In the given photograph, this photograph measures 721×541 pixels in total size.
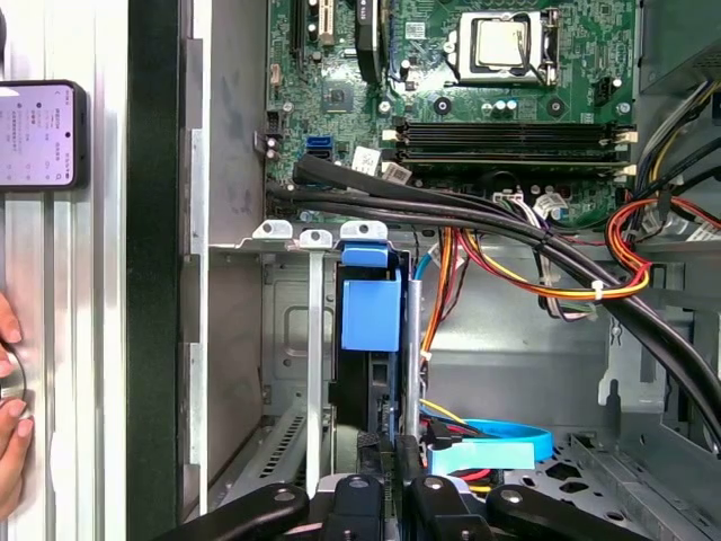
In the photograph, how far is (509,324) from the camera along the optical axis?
0.316 metres

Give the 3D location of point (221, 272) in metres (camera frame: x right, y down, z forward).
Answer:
(-0.076, -0.002, 0.241)

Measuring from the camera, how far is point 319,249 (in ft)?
0.546

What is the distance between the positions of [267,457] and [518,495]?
166mm

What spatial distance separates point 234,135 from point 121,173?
0.135 metres

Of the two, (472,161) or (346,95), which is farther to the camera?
(346,95)

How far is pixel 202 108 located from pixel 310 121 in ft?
0.509

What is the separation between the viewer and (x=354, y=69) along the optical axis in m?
0.301

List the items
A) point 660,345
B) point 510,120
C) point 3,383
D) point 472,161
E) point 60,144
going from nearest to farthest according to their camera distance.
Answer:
point 660,345 → point 472,161 → point 510,120 → point 60,144 → point 3,383

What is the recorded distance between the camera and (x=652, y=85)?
0.286 metres

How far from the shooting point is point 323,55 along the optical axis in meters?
0.302

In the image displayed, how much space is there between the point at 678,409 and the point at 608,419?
44 mm

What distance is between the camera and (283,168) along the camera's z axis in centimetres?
30.5

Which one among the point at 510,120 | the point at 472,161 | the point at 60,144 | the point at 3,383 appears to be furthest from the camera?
the point at 3,383

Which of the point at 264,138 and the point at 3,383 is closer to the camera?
the point at 264,138

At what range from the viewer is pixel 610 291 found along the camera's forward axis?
8.35 inches

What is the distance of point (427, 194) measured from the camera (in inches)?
9.20

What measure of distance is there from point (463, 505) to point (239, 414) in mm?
192

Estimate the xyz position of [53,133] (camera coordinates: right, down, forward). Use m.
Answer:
(-0.224, -0.104, 0.320)

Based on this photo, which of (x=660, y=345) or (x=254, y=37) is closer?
(x=660, y=345)

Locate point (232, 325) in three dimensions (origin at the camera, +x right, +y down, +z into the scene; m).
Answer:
(-0.075, 0.029, 0.260)

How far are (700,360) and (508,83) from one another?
19.9 centimetres

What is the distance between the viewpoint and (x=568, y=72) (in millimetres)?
293
